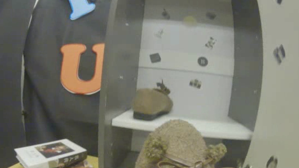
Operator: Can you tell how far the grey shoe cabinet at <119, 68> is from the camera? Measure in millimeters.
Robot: The grey shoe cabinet at <119, 68> sits about 460mm away.
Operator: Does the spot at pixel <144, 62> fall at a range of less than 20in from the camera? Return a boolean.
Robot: False
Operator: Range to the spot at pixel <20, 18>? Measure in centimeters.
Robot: The depth is 82cm.
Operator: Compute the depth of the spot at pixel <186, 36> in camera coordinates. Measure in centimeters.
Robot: That's 63cm.
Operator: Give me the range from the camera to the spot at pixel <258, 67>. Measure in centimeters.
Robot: 40cm from the camera.
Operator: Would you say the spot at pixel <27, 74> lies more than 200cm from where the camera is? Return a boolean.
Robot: False
